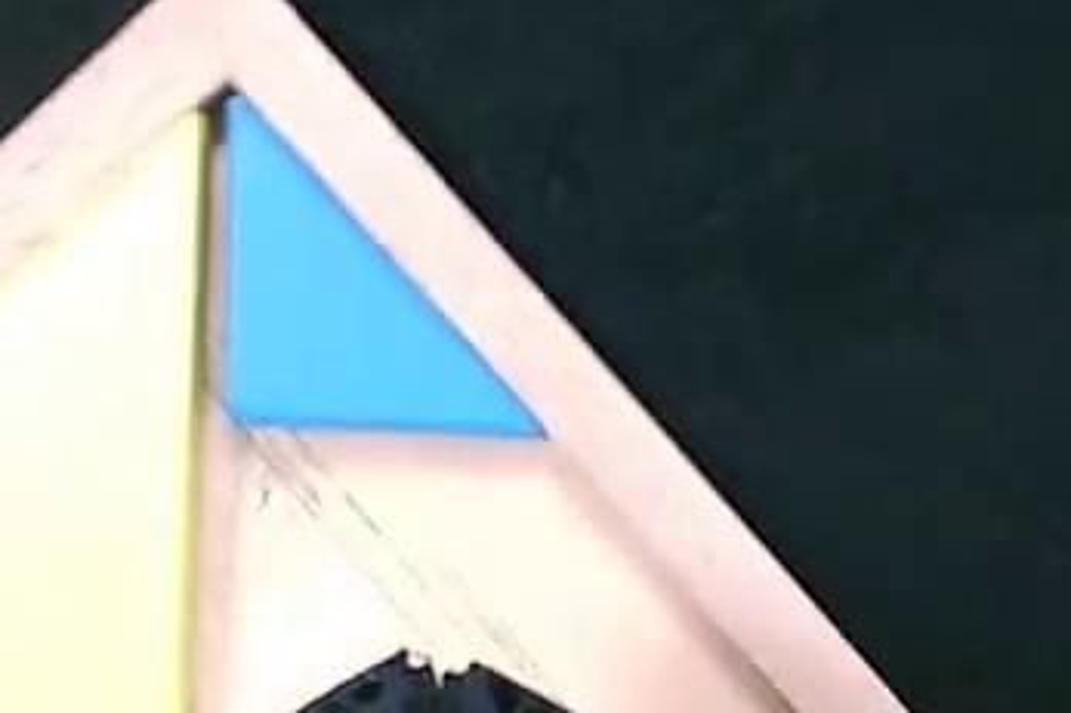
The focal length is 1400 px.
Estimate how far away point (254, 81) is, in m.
0.150
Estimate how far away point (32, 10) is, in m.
0.149
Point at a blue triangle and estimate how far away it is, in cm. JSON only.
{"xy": [328, 310], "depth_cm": 15.5}
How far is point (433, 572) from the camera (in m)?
0.162
